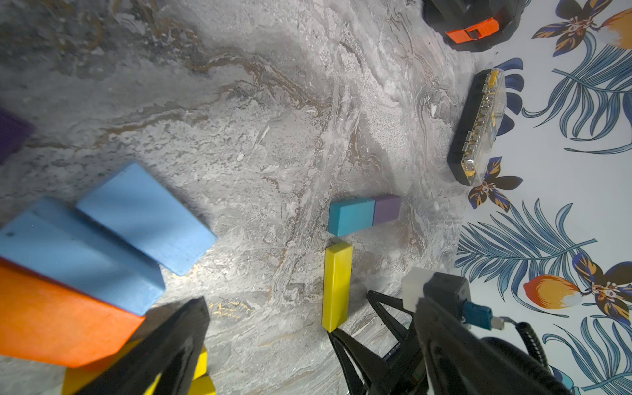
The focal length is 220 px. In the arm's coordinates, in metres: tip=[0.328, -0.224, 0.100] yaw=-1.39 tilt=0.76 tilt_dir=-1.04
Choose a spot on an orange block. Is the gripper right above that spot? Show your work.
Orange block: pixel (62, 318)
Where the gripper would land: (229, 240)
Error right in the picture ≈ -0.081 m
Error up in the picture ≈ -0.004 m
Picture right, in the arm's axes = (cos(yaw), sin(yaw)) = (cos(-1.39), sin(-1.39)) = (0.180, -0.984)
Picture up, in the arm's axes = (-sin(yaw), cos(yaw)) = (0.984, 0.180)
Move = error right × picture right + error up × picture up = -0.081 × (0.180, -0.984) + (-0.004) × (0.984, 0.180) = (-0.019, 0.079) m
Goal = tip + move = (0.328, -0.224) + (-0.019, 0.079) = (0.309, -0.145) m
Distance to move = √((-0.019)² + 0.079²) = 0.081 m
Lined up (within 0.02 m)? 0.081 ≥ 0.02, so no
